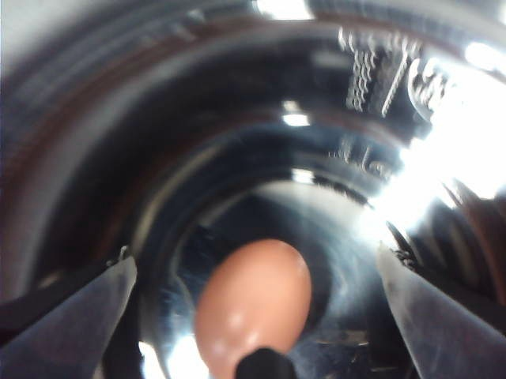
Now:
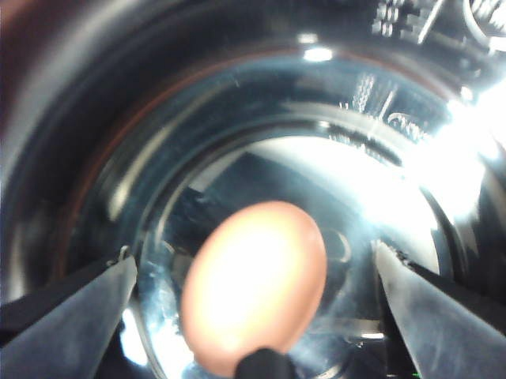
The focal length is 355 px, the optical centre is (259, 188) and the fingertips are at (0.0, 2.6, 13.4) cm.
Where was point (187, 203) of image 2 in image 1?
[197, 239]
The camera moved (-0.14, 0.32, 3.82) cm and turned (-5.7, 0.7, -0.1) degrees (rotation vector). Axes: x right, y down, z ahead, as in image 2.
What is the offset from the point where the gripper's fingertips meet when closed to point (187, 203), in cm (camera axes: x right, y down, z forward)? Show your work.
In image 1: (197, 239)
Lens distortion: small
With the camera's turn undone = (197, 239) rotated by (5.7, -0.7, 0.1) degrees = (193, 203)
Shift in x = 193 − 187 = 6 px, too small to triangulate
Depth ≈ 16.0 cm
Right of the camera = (x − centre x) × depth ÷ focal length = (187 − 259) × 16.0 ÷ 355 = -3.2 cm
Down from the camera = (y − centre y) × depth ÷ focal length = (203 − 188) × 16.0 ÷ 355 = 0.7 cm
Offset = (right, down, depth) − fingertips = (-3.2, 0.7, 16.0) − (0.0, 2.6, 13.4) = (-3.2, -1.9, 2.6) cm
Between the fingers? no
